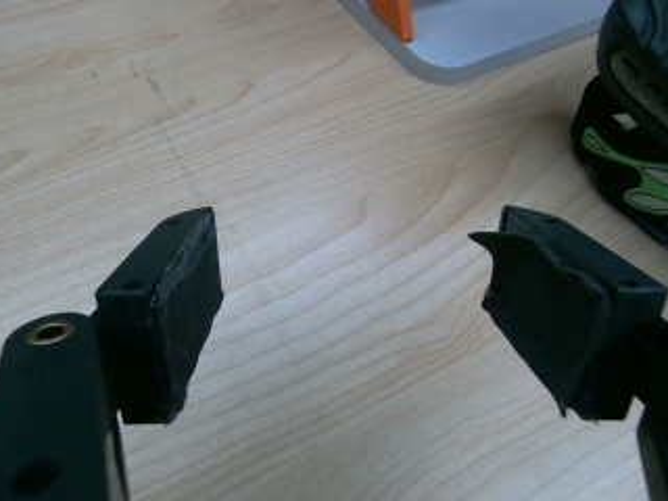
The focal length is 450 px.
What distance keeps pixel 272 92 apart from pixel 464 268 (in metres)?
0.14

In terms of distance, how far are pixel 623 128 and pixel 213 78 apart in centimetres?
20.1

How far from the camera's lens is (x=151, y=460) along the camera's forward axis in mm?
144

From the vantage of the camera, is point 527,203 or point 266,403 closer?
point 266,403

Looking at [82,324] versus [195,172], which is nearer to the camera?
[82,324]

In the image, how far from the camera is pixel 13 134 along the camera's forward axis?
208mm

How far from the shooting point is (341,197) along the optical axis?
208 millimetres

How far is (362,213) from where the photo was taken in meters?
0.20

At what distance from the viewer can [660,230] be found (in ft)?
0.68

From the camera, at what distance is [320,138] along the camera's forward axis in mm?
226

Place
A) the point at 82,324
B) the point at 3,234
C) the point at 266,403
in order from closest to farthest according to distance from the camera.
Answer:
the point at 82,324 < the point at 266,403 < the point at 3,234

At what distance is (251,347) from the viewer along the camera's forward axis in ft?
0.55

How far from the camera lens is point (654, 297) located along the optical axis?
74 millimetres

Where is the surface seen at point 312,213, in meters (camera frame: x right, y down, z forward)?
(-0.010, -0.016, 0.201)

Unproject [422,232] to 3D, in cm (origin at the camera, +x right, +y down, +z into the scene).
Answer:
(3.9, -0.8, 20.2)

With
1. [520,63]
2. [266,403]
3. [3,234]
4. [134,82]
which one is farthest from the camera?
[520,63]

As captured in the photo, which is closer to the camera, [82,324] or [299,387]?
[82,324]

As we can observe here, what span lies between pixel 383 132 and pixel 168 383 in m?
0.18

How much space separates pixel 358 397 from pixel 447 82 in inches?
7.27

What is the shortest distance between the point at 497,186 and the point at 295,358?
0.13m

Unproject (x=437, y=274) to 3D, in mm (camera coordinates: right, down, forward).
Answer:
(43, 10, 191)

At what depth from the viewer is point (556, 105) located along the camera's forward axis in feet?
0.84
